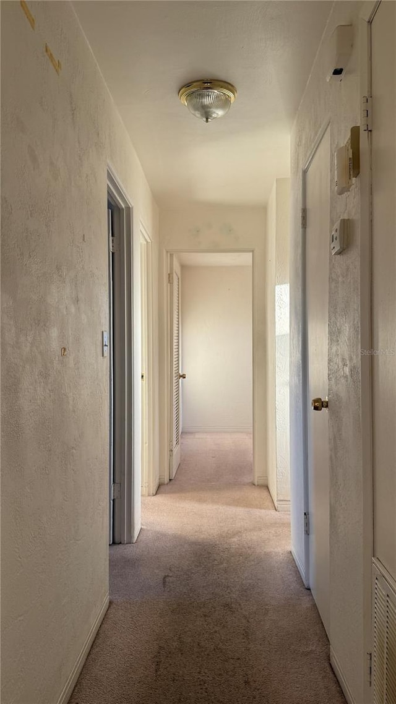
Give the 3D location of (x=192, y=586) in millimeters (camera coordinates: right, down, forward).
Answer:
(-28, 1127, 2438)

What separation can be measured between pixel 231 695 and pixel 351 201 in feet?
5.34

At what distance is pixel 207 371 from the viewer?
702cm

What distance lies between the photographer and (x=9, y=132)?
1.20m

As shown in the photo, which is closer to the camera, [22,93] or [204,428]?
[22,93]

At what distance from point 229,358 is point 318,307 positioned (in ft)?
16.0

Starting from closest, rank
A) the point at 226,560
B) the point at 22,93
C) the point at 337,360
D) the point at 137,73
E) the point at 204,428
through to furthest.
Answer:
the point at 22,93
the point at 337,360
the point at 137,73
the point at 226,560
the point at 204,428

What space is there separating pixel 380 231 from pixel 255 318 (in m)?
2.98

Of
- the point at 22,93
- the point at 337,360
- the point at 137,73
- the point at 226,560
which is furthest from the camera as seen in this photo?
the point at 226,560

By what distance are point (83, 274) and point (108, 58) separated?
91 centimetres

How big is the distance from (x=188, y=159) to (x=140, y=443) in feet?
6.15

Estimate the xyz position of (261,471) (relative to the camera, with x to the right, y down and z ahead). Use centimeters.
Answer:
(53, 101, 428)

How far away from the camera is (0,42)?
117 centimetres

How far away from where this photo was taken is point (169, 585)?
245cm

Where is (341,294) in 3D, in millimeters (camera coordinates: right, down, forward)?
(468, -187, 1659)

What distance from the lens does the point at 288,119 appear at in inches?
104

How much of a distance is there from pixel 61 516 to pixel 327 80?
1724mm

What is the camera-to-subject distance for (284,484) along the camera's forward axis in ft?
11.9

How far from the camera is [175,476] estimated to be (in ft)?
14.9

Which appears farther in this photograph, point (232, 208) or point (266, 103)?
point (232, 208)

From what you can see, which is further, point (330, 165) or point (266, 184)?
point (266, 184)

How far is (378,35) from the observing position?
4.31 ft

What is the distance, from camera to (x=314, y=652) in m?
1.90
